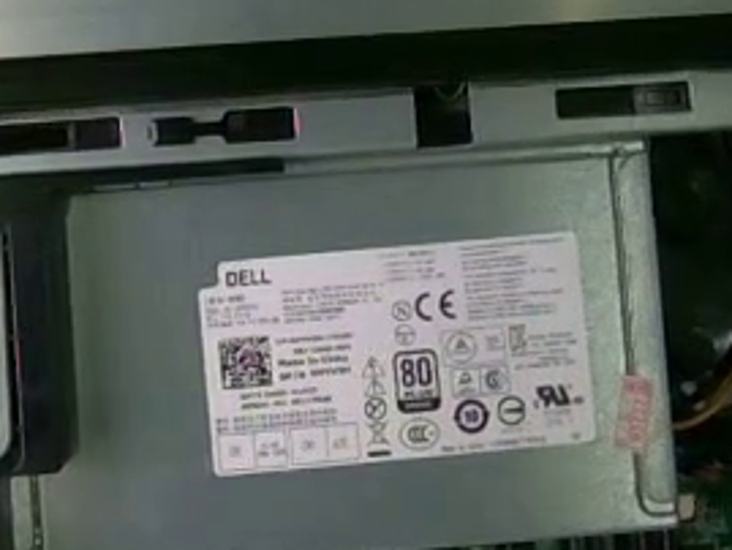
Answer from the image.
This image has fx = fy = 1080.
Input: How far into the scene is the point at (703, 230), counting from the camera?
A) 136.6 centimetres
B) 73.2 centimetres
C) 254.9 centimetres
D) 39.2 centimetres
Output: D)
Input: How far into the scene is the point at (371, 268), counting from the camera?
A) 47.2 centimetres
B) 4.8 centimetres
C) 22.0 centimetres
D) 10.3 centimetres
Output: C)
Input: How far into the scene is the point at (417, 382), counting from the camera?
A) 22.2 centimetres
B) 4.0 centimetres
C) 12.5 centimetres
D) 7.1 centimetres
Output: A)
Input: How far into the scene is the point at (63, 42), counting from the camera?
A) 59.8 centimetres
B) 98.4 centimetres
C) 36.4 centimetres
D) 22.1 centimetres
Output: C)
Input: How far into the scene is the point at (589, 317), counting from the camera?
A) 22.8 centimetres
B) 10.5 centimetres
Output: A)
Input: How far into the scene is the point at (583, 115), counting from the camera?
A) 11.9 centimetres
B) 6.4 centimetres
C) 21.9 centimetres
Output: C)
